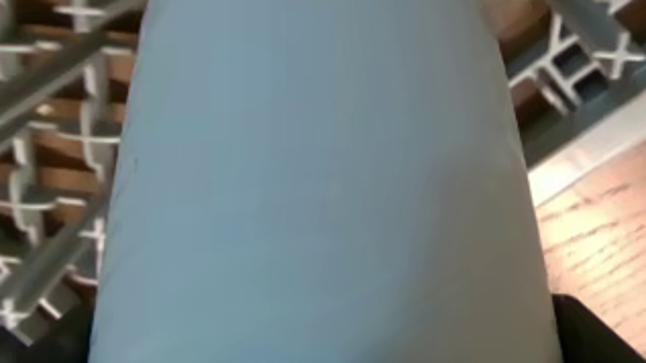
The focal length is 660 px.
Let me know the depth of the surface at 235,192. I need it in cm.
7.9 cm.
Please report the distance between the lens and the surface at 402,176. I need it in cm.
8.0 cm.
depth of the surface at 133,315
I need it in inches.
3.1 in.
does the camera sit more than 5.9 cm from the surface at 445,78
Yes.
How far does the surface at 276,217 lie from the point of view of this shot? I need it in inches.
3.0 in.
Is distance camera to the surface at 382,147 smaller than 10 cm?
Yes.
